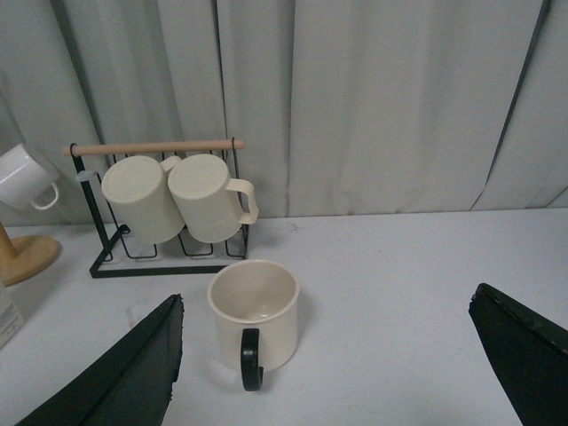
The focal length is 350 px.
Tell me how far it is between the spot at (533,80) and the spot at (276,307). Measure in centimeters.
I get 47.3 centimeters.
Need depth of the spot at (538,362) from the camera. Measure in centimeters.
Looks like 7.2 centimeters.
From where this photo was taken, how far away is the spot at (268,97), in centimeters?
The spot at (268,97) sits about 50.0 centimeters away.
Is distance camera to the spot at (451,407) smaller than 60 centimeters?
Yes.
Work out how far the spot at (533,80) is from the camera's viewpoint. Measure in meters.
It's 0.490 meters away.
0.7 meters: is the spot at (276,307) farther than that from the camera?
No.
